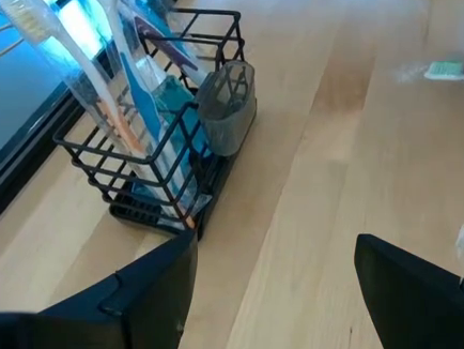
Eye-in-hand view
Tell me how to nudge the arm so it's aiming right at the toothbrush at <37, 23>. Left: 0.107 meters, then up: 0.072 meters.
What's the approach distance from the fingertips to the toothbrush at <37, 23>? 0.080 meters.
